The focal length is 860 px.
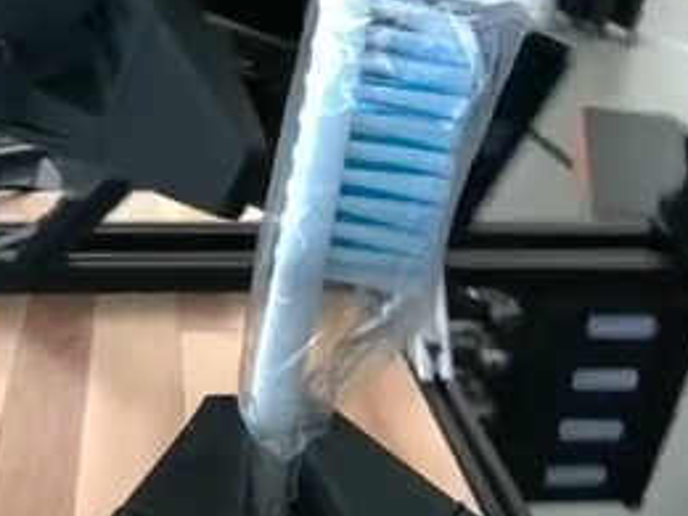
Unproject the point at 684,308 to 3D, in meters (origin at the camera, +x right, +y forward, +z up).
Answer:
(0.229, 0.641, -0.036)

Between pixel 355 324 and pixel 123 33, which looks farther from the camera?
pixel 123 33

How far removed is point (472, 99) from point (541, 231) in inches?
23.44

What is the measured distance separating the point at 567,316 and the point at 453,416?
186mm

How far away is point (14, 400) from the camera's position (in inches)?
17.35

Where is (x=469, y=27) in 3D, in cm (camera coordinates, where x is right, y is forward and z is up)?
(1.2, 9.3, 2.3)

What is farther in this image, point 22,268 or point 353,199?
point 22,268

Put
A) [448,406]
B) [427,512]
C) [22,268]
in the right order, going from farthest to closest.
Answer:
[22,268]
[448,406]
[427,512]

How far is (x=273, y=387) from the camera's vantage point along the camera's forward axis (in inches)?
3.70

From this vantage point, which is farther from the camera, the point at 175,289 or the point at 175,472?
the point at 175,289

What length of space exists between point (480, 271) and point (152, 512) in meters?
0.55

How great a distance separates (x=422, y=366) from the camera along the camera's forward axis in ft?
1.67

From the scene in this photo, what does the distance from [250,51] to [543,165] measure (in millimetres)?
3475

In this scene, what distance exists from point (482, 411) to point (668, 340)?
0.442ft

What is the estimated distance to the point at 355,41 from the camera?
0.09 meters

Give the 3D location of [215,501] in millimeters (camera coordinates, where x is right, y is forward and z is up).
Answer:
(-11, 75, -22)

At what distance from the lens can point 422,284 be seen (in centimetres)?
9.6

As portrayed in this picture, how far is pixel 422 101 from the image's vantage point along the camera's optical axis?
3.64 inches

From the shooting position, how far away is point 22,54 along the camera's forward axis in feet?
0.53

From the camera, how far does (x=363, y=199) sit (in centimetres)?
9.3

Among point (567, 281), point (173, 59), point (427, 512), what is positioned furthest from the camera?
point (567, 281)

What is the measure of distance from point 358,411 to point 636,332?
0.853 ft

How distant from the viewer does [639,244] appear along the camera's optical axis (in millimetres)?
673
